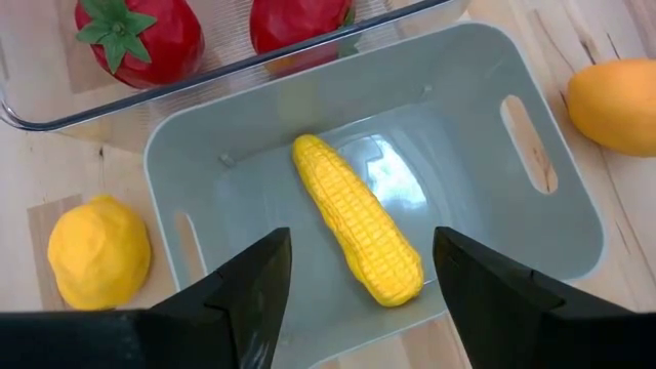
Would the pale blue bin at (451,133) have to move rightward in the picture to reach its centre?
no
Because of the pale blue bin at (451,133), which side of the frame is the safe lane, right or left?
left
